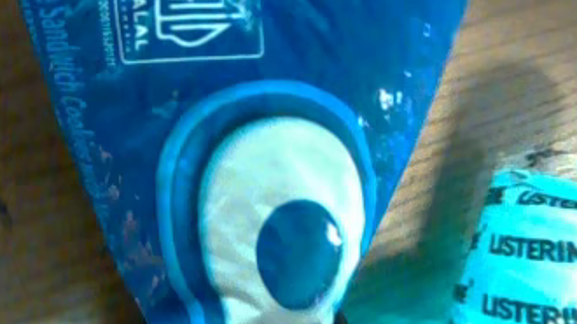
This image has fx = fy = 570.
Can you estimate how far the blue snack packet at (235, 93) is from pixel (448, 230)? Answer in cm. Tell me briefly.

Pixel (448, 230) and the blue snack packet at (235, 93) are 8.1 centimetres apart.

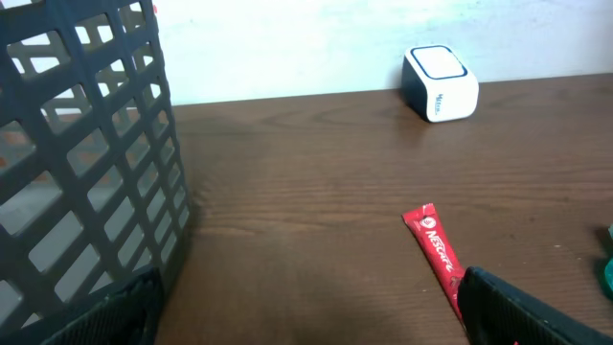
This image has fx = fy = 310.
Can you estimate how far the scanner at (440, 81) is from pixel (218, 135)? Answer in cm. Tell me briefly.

Pixel (218, 135) and the scanner at (440, 81) are 34.4 centimetres apart.

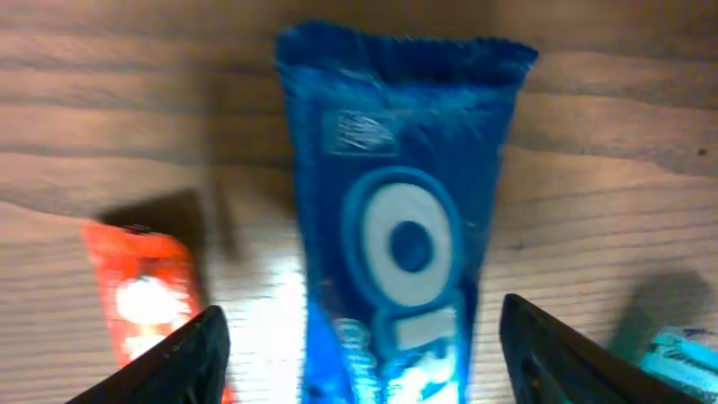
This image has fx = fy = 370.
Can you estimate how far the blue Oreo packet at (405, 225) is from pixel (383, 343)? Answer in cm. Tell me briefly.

Pixel (383, 343) and the blue Oreo packet at (405, 225) are 2.9 centimetres apart.

